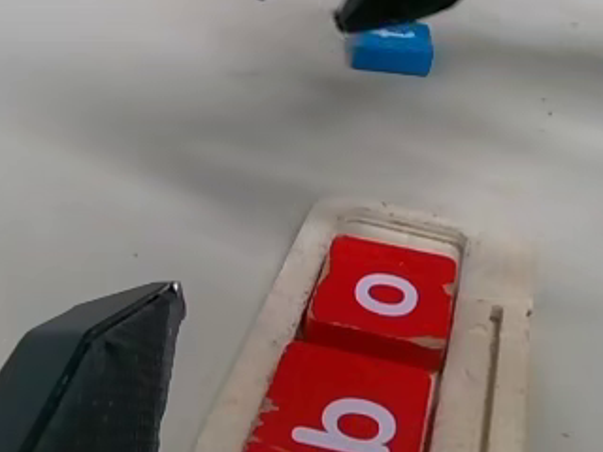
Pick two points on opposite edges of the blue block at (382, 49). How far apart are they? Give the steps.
Real size: about 3.2 cm
Endpoints: (345, 49), (432, 49)
Size in pixels = 432 - 345 = 87 px
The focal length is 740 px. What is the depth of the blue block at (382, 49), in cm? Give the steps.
Distance from the camera = focal length * real size / size in pixels = 740 * 3.2 / 87 = 27.2 cm
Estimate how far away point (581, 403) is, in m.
0.166
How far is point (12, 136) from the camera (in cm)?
21.3
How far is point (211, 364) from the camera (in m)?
0.160
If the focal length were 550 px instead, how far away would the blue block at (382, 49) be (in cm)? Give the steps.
Distance from the camera = focal length * real size / size in pixels = 550 * 3.2 / 87 = 20.2 cm
